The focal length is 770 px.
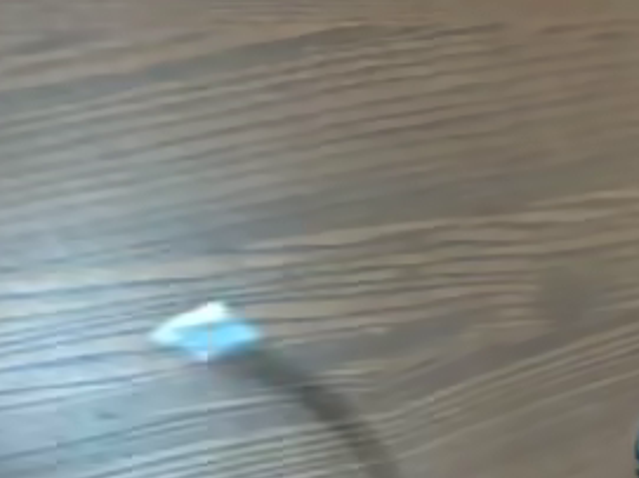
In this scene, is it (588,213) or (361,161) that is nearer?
(361,161)

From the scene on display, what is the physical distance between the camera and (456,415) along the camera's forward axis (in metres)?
0.386

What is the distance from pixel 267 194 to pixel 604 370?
21.0 cm

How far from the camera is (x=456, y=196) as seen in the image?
0.428 m

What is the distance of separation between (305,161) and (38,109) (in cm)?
13.4

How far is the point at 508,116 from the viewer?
0.461 metres

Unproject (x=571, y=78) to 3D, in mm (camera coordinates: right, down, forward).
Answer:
(160, -102, 490)

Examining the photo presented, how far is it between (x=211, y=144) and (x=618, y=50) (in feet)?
0.978

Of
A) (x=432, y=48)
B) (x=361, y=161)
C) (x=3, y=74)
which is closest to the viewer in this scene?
(x=3, y=74)

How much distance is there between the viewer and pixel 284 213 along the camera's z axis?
38.5 centimetres

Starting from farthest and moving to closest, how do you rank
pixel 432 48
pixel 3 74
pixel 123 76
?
pixel 432 48 → pixel 123 76 → pixel 3 74

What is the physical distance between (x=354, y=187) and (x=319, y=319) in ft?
0.247

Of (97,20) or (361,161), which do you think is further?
(361,161)

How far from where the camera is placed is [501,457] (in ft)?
1.274

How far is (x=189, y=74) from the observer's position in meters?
0.389

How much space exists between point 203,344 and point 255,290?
3.7 centimetres

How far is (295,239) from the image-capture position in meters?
0.383

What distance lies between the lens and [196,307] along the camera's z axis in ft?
1.159

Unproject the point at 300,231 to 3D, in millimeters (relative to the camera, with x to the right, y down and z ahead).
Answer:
(-10, -4, 385)

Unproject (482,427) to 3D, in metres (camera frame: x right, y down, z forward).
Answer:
(0.080, 0.094, 0.390)

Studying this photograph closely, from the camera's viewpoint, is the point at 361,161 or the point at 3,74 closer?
the point at 3,74

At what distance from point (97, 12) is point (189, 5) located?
4.9 centimetres

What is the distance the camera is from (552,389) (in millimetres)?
412
